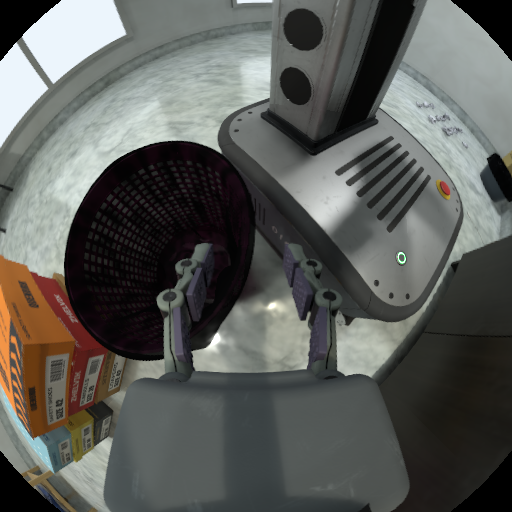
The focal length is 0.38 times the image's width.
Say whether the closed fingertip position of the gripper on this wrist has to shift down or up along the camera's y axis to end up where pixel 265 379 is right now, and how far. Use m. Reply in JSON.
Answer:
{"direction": "down", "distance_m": 0.028}

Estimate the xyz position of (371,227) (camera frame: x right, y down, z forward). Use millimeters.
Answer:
(156, -38, 228)

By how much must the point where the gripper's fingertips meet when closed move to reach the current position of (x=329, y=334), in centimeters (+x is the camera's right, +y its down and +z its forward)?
(3.7, 2.6, -6.5)

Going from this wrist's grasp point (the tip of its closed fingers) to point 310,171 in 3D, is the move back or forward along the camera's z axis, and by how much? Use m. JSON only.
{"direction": "forward", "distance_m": 0.109}

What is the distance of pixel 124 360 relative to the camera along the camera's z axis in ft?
1.31

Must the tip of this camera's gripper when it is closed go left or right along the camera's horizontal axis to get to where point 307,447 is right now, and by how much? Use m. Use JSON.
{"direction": "right", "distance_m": 0.017}

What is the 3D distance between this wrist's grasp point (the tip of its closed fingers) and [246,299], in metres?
0.33

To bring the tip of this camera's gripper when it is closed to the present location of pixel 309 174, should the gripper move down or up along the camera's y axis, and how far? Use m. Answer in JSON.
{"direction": "up", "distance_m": 0.122}

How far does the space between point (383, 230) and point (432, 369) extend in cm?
32.8

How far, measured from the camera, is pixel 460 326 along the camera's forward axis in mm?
238

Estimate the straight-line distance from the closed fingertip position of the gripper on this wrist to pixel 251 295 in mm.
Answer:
326

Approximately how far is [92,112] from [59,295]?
54.67 inches

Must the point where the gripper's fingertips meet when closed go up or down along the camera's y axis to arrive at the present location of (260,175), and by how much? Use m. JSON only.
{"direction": "up", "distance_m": 0.118}

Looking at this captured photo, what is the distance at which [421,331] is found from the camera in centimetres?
41.0

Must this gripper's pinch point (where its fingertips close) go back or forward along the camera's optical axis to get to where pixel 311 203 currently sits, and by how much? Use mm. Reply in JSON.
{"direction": "forward", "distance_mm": 97}

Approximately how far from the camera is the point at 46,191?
590 mm

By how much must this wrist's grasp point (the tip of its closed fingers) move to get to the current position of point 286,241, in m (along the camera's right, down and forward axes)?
(0.055, -0.032, 0.174)

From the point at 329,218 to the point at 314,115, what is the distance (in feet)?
0.47

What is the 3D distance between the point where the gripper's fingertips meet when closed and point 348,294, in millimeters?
161

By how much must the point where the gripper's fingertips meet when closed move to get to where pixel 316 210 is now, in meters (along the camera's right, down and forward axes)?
(0.082, -0.066, 0.094)
